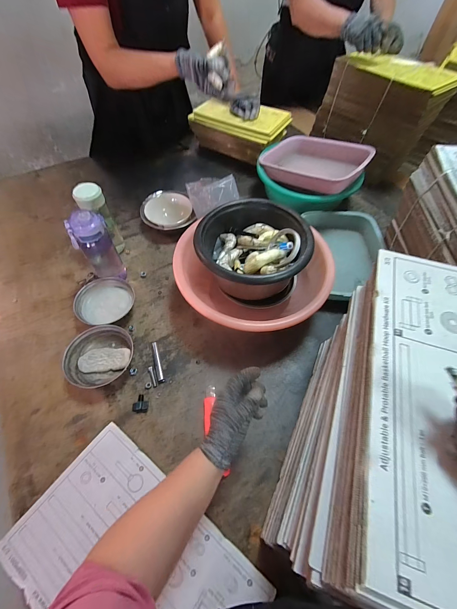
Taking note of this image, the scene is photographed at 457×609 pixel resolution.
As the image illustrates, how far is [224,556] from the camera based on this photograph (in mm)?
419

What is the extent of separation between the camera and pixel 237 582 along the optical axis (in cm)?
40.4

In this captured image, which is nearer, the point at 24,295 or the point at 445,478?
the point at 445,478

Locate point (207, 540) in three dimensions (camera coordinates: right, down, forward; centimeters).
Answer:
(-3.5, 39.9, 42.8)

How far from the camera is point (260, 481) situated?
1.577 ft

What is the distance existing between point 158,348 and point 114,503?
0.301 metres

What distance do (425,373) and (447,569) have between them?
17.0 cm

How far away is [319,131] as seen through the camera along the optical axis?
1021 mm

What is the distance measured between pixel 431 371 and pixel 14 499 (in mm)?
708

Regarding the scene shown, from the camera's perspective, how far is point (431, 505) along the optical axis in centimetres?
23.1

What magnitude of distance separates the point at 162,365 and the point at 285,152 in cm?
82.5

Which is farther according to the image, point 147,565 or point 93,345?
point 93,345

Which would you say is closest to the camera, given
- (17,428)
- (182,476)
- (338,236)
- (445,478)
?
(445,478)

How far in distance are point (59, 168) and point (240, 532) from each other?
4.406 feet

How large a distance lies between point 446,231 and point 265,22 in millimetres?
2404

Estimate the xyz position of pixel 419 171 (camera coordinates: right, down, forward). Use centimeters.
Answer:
(46.3, -32.3, 61.5)

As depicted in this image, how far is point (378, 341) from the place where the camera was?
32.0cm

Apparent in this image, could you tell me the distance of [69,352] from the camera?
572mm

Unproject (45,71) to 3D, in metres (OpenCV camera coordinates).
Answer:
(-1.147, -1.462, 1.591)

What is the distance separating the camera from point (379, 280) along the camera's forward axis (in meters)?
0.375

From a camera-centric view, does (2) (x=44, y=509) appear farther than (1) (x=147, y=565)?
Yes

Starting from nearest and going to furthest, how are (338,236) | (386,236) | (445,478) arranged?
(445,478)
(386,236)
(338,236)

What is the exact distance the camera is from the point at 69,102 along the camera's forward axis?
1.718 m
